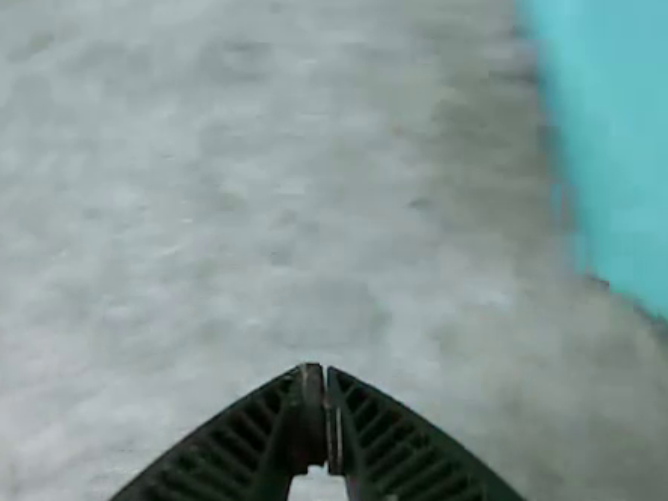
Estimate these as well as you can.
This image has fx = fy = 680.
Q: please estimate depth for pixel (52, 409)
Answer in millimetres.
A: Roughly 195mm from the viewpoint.
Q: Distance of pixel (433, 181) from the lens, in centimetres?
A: Roughly 18.2cm from the viewpoint.
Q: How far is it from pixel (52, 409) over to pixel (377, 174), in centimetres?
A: My estimate is 11.3cm.
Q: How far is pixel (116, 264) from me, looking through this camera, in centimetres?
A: Around 18.8cm.
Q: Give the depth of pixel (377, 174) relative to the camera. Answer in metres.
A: 0.182m, roughly.
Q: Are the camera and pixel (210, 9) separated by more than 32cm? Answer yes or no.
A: no
